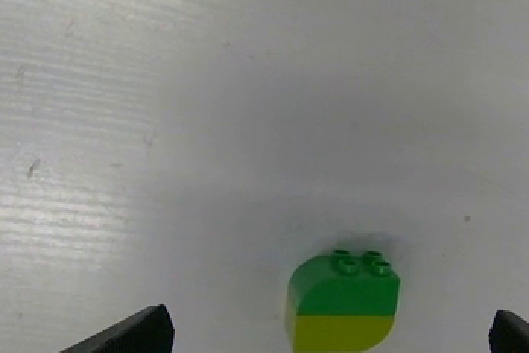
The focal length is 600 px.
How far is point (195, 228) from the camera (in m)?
0.28
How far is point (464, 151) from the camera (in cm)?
29.8
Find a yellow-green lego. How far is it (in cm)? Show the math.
Location: (342, 297)
Endpoints: (288, 301), (395, 301)
Apparent size = 395 − 288 = 107 px
Actual size ≈ 5.1 cm
Depth = focal length × actual size ÷ apparent size = 600 × 5.1 ÷ 107 = 28.6 cm
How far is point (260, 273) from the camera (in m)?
0.29
